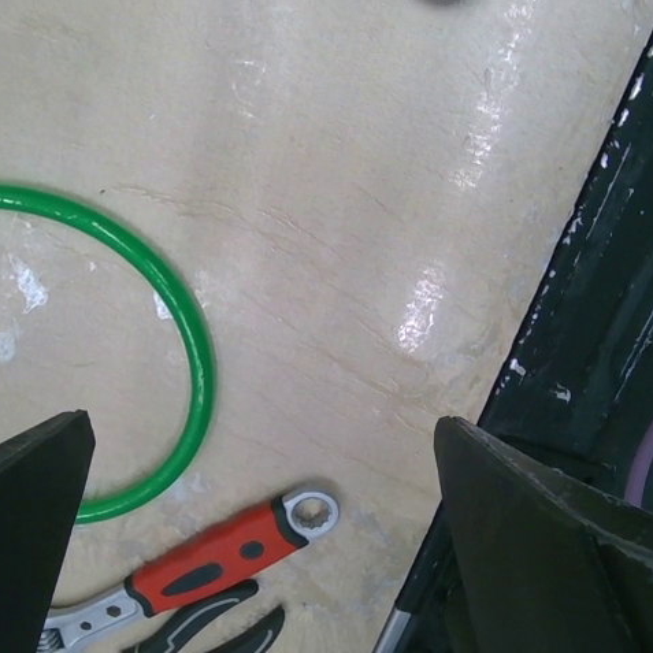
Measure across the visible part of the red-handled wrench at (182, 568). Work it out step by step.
Physical size ≈ 3.3 cm
Opposite edges: (173, 549), (198, 598)
Size in the image = sqrt((198 - 173)^2 + (598 - 549)^2) = 55 px
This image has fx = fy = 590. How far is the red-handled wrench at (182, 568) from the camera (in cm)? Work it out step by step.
Distance from the camera = focal length * physical size / size in the image = 590 * 3.3 / 55 = 35.4 cm
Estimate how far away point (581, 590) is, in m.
0.075
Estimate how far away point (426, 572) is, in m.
0.355
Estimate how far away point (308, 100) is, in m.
0.273
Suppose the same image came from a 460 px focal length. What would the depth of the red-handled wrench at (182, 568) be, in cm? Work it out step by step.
Distance from the camera = focal length * physical size / size in the image = 460 * 3.3 / 55 = 27.6 cm
